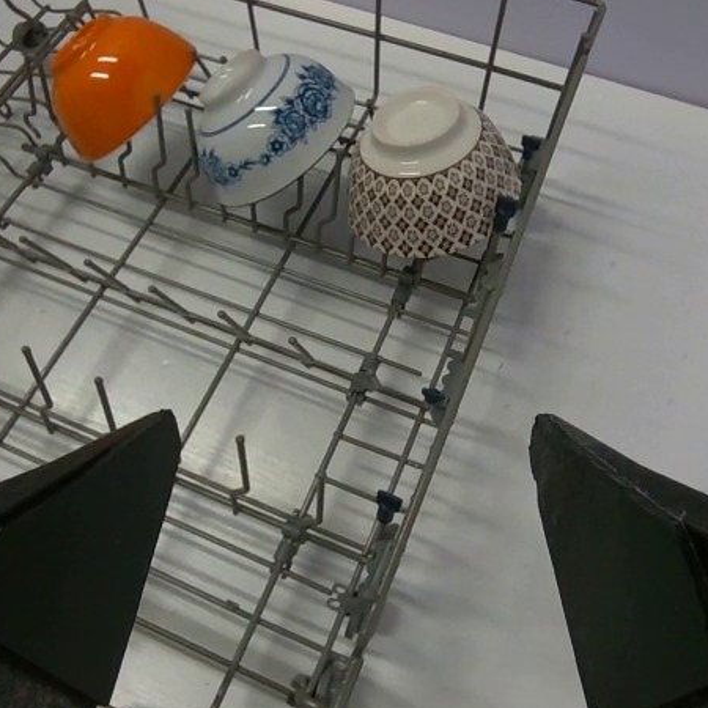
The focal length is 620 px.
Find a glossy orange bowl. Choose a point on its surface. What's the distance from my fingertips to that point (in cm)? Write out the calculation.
Where the fingertips would meet: at (351, 427), depth ≈ 14.9 cm
Glossy orange bowl: at (120, 62), depth ≈ 40.1 cm
Forward = object depth − fingertip depth = 40.1 − 14.9 = 25.2 cm
Right of the fingertips ≈ -16.1 cm
Down from the fingertips ≈ -20.7 cm
Straight-line distance = √(forward² + right² + down²) = √(25.2² + (-16.1)² + (-20.7)²) = 36.4 cm
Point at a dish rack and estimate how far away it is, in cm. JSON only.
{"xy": [51, 296], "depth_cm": 45.8}
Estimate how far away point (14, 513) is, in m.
0.085
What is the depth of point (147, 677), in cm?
35.2
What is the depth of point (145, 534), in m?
0.128
